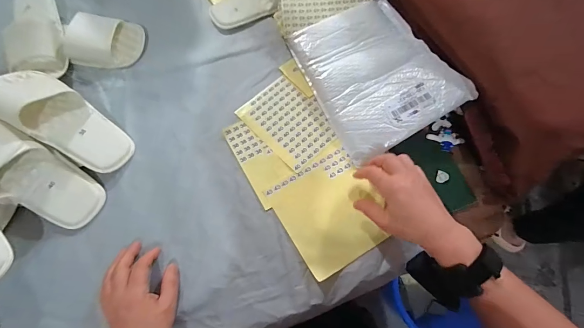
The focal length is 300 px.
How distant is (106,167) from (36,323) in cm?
22.7

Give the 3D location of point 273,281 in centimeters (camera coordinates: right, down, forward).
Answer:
(-2.5, 16.4, 42.2)

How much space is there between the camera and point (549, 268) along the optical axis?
0.998 metres

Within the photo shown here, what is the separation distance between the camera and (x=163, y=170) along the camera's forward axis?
48.2 cm

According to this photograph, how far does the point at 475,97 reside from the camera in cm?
44.4

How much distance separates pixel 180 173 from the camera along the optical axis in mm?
480

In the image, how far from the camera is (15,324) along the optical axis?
410 mm

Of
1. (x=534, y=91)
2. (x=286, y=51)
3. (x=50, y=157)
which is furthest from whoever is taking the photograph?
(x=286, y=51)

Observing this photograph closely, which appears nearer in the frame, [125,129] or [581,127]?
[581,127]

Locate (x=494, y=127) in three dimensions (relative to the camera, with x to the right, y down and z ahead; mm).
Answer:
(284, -51, 423)

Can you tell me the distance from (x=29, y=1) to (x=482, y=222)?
879 millimetres

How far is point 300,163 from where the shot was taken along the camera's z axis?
477mm

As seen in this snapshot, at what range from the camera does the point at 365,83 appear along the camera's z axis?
0.500 m

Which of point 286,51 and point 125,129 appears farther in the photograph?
point 286,51

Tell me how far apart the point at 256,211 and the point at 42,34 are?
1.579 feet

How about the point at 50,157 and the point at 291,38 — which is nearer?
the point at 50,157

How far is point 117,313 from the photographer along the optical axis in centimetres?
37.3

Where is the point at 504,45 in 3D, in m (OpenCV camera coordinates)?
(0.314, -0.175, 0.446)

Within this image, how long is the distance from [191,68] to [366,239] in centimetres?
42.3

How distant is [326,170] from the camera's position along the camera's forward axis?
473mm

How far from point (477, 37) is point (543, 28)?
0.081 metres

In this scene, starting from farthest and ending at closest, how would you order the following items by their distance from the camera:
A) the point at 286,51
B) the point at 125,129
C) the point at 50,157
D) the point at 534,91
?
the point at 286,51
the point at 125,129
the point at 50,157
the point at 534,91

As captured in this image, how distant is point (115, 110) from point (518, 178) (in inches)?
25.11
